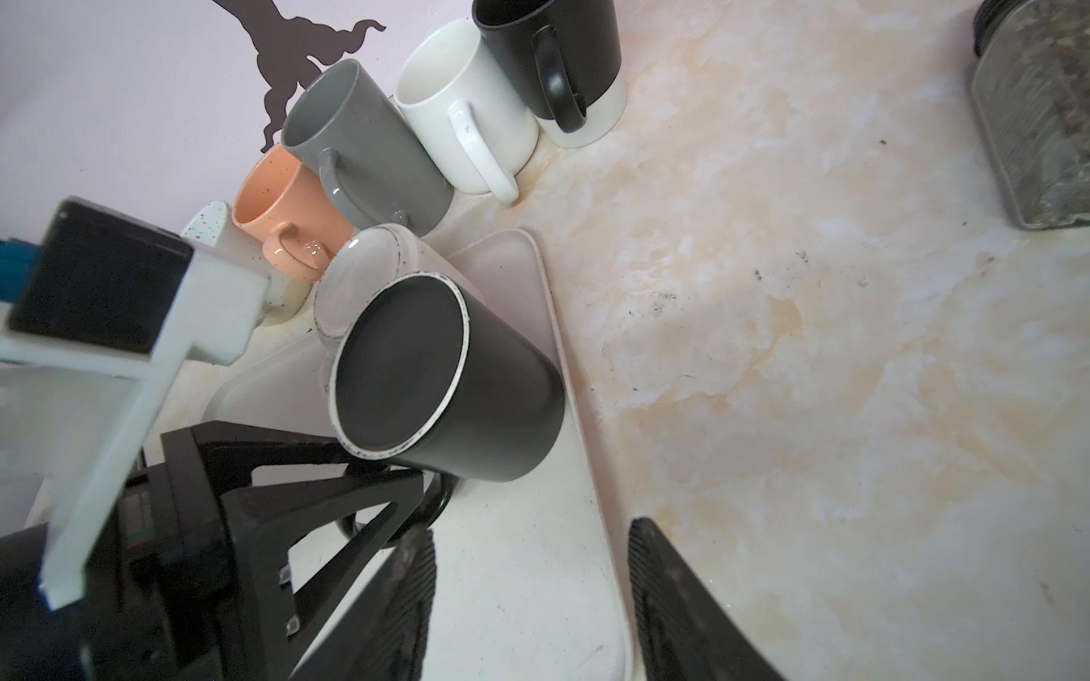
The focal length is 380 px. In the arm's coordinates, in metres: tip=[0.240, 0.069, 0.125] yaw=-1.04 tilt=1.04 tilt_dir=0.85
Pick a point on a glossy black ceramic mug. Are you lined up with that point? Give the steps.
Glossy black ceramic mug: at (444, 389)
Where the gripper would land if lowered vertically: (636, 541)
Gap right in the picture ≈ -0.041 m
Gap up in the picture ≈ 0.047 m
Picture right, in the arm's axes = (cos(yaw), sin(yaw)) = (cos(-1.04), sin(-1.04)) = (0.506, -0.862)
Picture up, in the arm's axes = (-sin(yaw), cos(yaw)) = (0.862, 0.506)
Move = gap right × picture right + gap up × picture up = -0.041 × (0.506, -0.862) + 0.047 × (0.862, 0.506) = (0.020, 0.059) m
New position = tip + move = (0.240, 0.069) + (0.020, 0.059) = (0.260, 0.128) m
Distance to move = √(0.020² + 0.059²) = 0.062 m
Lined up (within 0.02 m)? 0.062 ≥ 0.02, so no
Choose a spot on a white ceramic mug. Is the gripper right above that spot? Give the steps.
White ceramic mug: at (456, 97)
Where the gripper would land if lowered vertically: (636, 541)
Gap right in the picture ≈ -0.066 m
Gap up in the picture ≈ 0.250 m
Picture right, in the arm's axes = (cos(yaw), sin(yaw)) = (cos(-1.04), sin(-1.04)) = (0.506, -0.862)
Picture up, in the arm's axes = (-sin(yaw), cos(yaw)) = (0.862, 0.506)
Move = gap right × picture right + gap up × picture up = -0.066 × (0.506, -0.862) + 0.250 × (0.862, 0.506) = (0.182, 0.183) m
New position = tip + move = (0.240, 0.069) + (0.182, 0.183) = (0.422, 0.252) m
Distance to move = √(0.182² + 0.183²) = 0.258 m
Lined up (within 0.02 m)? 0.258 ≥ 0.02, so no
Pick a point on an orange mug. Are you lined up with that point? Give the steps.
Orange mug: at (285, 214)
Where the gripper would land if lowered vertically: (636, 541)
Gap right in the picture ≈ -0.225 m
Gap up in the picture ≈ 0.217 m
Picture right, in the arm's axes = (cos(yaw), sin(yaw)) = (cos(-1.04), sin(-1.04)) = (0.506, -0.862)
Picture up, in the arm's axes = (-sin(yaw), cos(yaw)) = (0.862, 0.506)
Move = gap right × picture right + gap up × picture up = -0.225 × (0.506, -0.862) + 0.217 × (0.862, 0.506) = (0.073, 0.304) m
New position = tip + move = (0.240, 0.069) + (0.073, 0.304) = (0.313, 0.373) m
Distance to move = √(0.073² + 0.304²) = 0.313 m
Lined up (within 0.02 m)? 0.313 ≥ 0.02, so no
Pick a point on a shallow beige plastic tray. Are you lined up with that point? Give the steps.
Shallow beige plastic tray: at (528, 613)
Where the gripper would land if lowered vertically: (636, 541)
Gap right in the picture ≈ -0.059 m
Gap up in the picture ≈ -0.031 m
Picture right, in the arm's axes = (cos(yaw), sin(yaw)) = (cos(-1.04), sin(-1.04)) = (0.506, -0.862)
Picture up, in the arm's axes = (-sin(yaw), cos(yaw)) = (0.862, 0.506)
Move = gap right × picture right + gap up × picture up = -0.059 × (0.506, -0.862) + (-0.031) × (0.862, 0.506) = (-0.057, 0.035) m
New position = tip + move = (0.240, 0.069) + (-0.057, 0.035) = (0.183, 0.104) m
Distance to move = √((-0.057)² + 0.035²) = 0.067 m
Lined up (within 0.02 m)? 0.067 ≥ 0.02, so no
